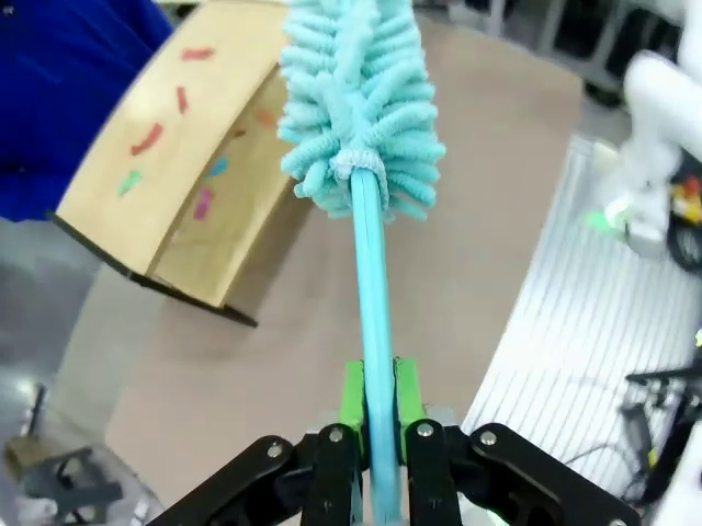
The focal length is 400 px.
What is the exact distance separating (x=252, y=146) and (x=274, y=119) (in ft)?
0.189

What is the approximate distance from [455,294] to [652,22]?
2219mm

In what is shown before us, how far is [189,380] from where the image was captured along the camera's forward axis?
0.685m

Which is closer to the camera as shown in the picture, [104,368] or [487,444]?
[487,444]

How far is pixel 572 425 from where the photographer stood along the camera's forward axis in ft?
2.293

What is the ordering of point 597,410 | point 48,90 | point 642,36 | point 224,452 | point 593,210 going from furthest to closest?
1. point 642,36
2. point 593,210
3. point 597,410
4. point 224,452
5. point 48,90

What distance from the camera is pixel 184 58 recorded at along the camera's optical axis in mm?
446

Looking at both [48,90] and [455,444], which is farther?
[48,90]

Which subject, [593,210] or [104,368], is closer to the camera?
[593,210]

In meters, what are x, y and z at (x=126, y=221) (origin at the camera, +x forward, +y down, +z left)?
(0.393, -0.054, 0.256)

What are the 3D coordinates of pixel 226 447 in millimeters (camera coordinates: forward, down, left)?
(644, 322, 233)

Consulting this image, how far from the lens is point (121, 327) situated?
173.6 cm

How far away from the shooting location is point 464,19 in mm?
1980

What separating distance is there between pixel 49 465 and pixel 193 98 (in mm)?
1860

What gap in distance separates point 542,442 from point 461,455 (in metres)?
0.763

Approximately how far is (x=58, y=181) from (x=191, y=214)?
331 millimetres

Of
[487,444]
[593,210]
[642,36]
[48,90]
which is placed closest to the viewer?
[487,444]

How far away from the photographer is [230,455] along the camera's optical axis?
64.0 cm

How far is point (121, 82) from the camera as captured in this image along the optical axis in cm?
58.9

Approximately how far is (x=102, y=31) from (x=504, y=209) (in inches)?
31.20

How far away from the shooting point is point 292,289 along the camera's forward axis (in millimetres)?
705

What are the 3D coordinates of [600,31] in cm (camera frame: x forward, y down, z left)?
(152.9, -125.1, -128.3)

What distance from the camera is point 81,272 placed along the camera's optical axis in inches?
72.73
